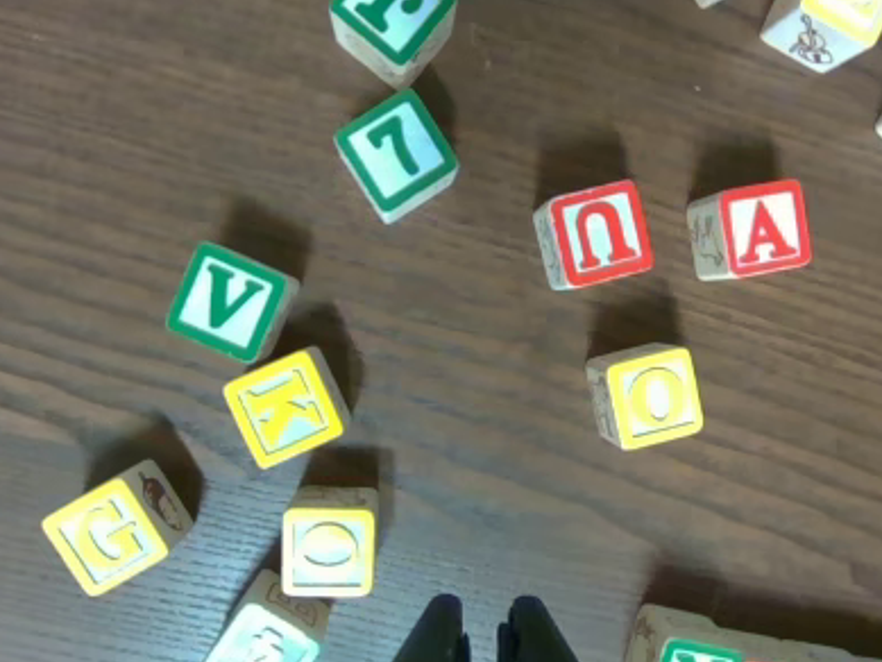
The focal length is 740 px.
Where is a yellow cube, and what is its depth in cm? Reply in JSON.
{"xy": [284, 400], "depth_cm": 23.6}
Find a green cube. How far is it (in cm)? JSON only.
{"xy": [234, 298], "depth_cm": 23.2}
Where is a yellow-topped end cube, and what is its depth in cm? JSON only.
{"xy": [642, 377], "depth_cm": 24.7}
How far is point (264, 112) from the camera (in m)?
0.256
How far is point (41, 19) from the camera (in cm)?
24.6
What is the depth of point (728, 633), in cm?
28.1
